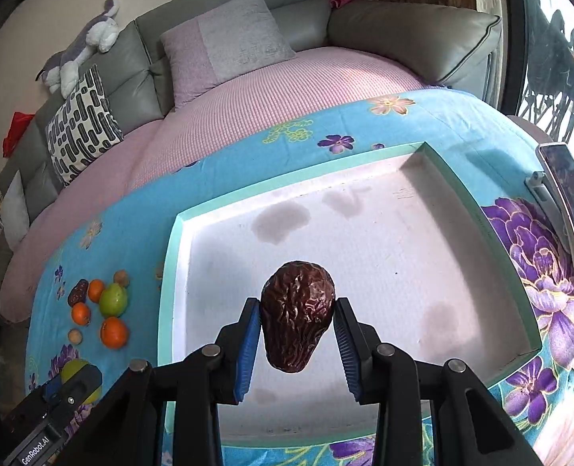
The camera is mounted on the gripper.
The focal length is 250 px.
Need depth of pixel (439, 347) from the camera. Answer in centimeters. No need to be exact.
14 cm.

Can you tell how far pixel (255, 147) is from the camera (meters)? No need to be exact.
Estimated at 0.35 m.

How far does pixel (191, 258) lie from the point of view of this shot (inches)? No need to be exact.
Approximately 10 in.

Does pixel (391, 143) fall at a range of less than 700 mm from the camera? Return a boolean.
True

